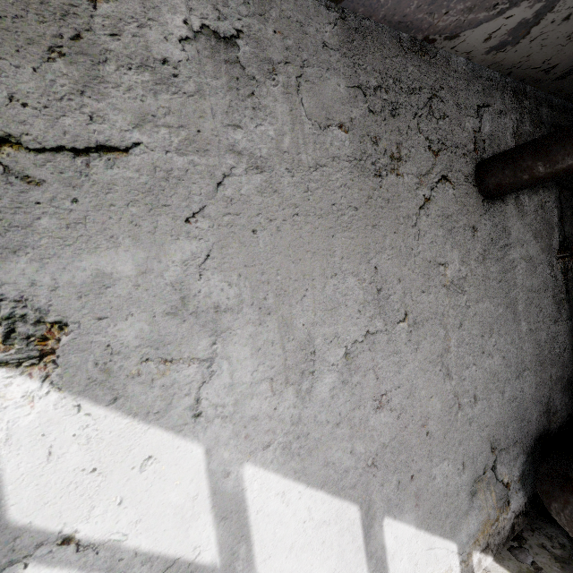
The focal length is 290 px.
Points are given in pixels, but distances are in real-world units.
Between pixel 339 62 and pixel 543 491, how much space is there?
5.63 metres

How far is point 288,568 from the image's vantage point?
2465 millimetres

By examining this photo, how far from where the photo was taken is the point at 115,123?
201 cm

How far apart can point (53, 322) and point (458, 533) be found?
4903 mm

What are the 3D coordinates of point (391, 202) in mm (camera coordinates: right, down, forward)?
(1201, -956, 3271)

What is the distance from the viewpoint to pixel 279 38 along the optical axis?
2.68m

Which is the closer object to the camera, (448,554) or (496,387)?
(448,554)

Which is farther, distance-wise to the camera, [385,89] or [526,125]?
[526,125]

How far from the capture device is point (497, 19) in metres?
3.50

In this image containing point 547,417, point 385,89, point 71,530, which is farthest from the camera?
point 547,417

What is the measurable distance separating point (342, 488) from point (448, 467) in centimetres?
167

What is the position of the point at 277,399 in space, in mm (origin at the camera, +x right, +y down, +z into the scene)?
(-82, 984, 2490)

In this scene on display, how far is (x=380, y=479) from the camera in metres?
3.00

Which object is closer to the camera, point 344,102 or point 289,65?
point 289,65

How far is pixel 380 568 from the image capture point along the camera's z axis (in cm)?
294

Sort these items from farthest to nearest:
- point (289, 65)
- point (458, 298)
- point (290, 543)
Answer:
1. point (458, 298)
2. point (289, 65)
3. point (290, 543)

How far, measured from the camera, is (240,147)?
2.44 metres

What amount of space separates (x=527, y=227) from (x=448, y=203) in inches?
83.5

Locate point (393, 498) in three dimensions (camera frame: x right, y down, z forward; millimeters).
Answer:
(1147, 2269, 3070)

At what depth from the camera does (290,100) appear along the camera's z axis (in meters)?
2.70

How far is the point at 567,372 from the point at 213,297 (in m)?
6.53

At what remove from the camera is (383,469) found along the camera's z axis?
3.02 meters

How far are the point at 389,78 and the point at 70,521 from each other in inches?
194
